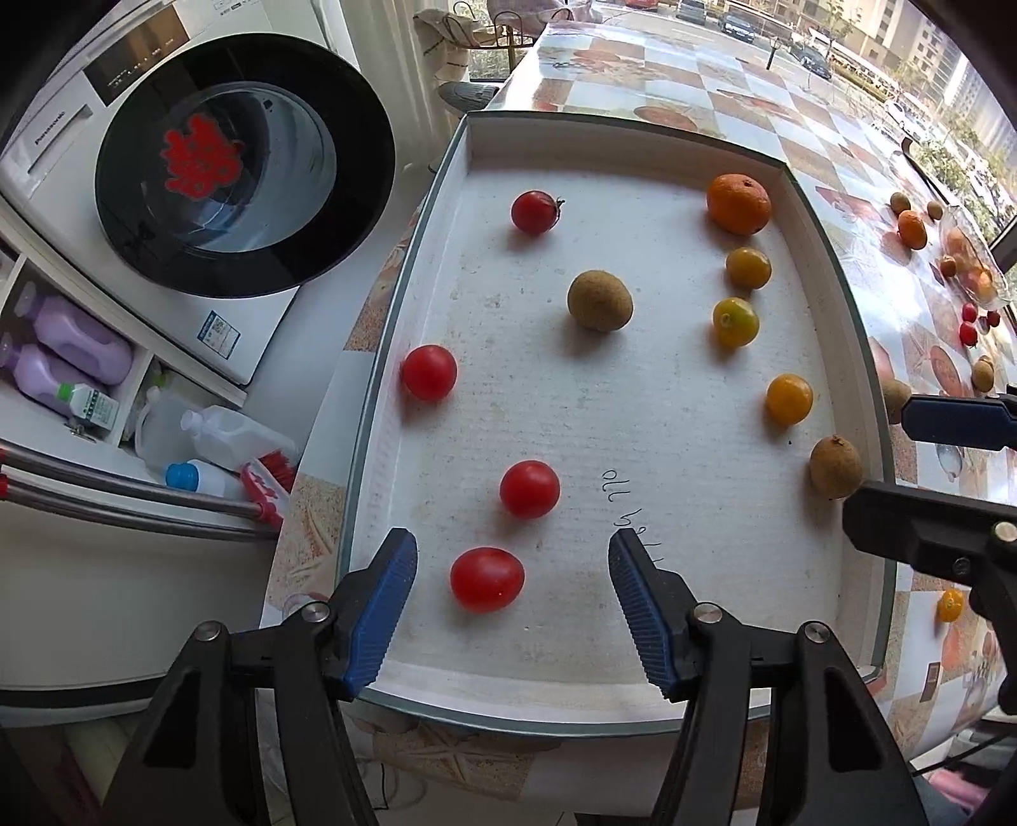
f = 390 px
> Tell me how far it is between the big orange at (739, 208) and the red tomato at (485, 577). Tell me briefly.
~21.5cm
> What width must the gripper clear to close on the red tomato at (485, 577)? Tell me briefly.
Probably around 2.4cm.
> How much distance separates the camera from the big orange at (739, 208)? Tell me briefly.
About 15.8cm.
